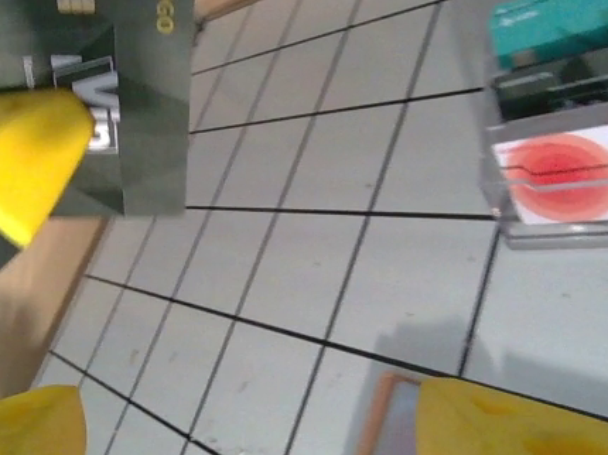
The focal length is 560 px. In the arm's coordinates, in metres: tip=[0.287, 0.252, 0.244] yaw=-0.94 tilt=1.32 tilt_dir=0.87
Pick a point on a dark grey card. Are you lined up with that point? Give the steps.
Dark grey card: at (101, 47)
Where the gripper would land, going straight down: below the picture
Offset right in the picture ~ -0.011 m
Offset up in the picture ~ 0.083 m
Picture right, in the arm's axes = (cos(yaw), sin(yaw)) = (cos(-0.94), sin(-0.94)) = (0.590, -0.808)
Picture up, in the arm's axes = (-sin(yaw), cos(yaw)) = (0.808, 0.590)
Move = offset right * picture right + offset up * picture up = -0.011 * (0.590, -0.808) + 0.083 * (0.808, 0.590) = (0.061, 0.058) m
Goal = tip + move = (0.287, 0.252) + (0.061, 0.058) = (0.348, 0.310) m
Distance to move = sqrt(0.061**2 + 0.058**2) = 0.084 m
Lined up (within 0.02 m)? 0.084 >= 0.02, so no
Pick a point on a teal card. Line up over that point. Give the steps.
Teal card: at (594, 4)
Where the gripper would land, going straight down: below the picture
Offset right in the picture ~ 0.103 m
Offset up in the picture ~ 0.227 m
Picture right, in the arm's axes = (cos(yaw), sin(yaw)) = (cos(-0.94), sin(-0.94)) = (0.590, -0.808)
Picture up, in the arm's axes = (-sin(yaw), cos(yaw)) = (0.808, 0.590)
Move = offset right * picture right + offset up * picture up = 0.103 * (0.590, -0.808) + 0.227 * (0.808, 0.590) = (0.244, 0.051) m
Goal = tip + move = (0.287, 0.252) + (0.244, 0.051) = (0.531, 0.303) m
Distance to move = sqrt(0.244**2 + 0.051**2) = 0.249 m
Already lined up (within 0.02 m)? 0.249 >= 0.02, so no
